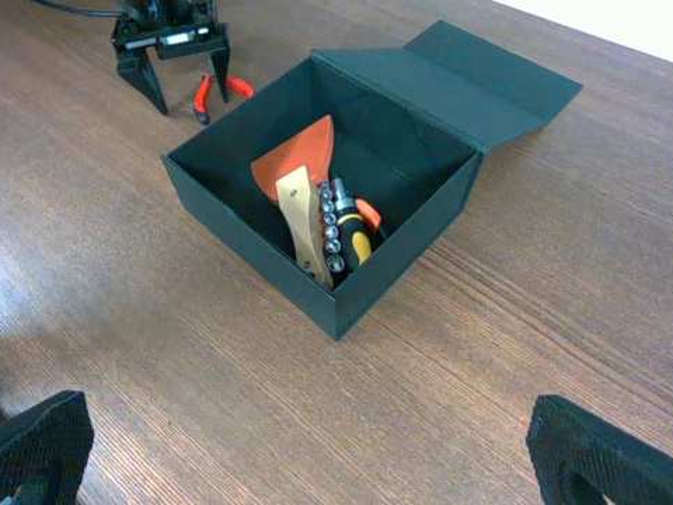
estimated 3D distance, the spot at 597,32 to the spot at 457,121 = 33.3 centimeters
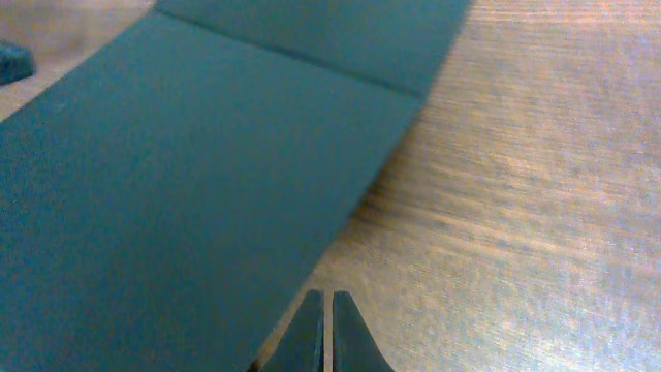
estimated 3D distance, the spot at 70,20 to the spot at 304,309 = 31.5 centimeters
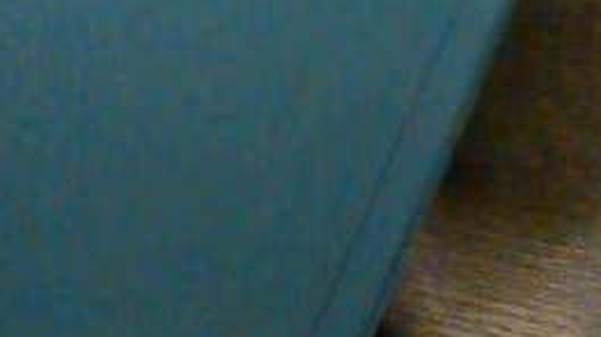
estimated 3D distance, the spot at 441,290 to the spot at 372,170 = 4.8 centimeters
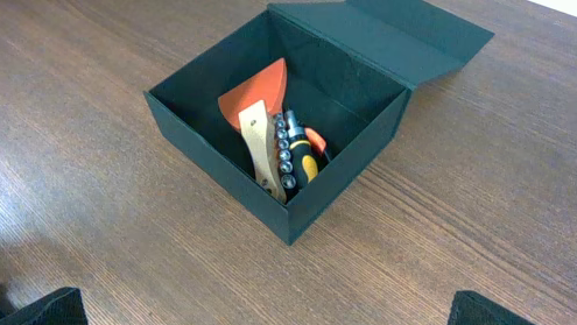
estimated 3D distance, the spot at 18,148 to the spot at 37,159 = 3.5 centimeters
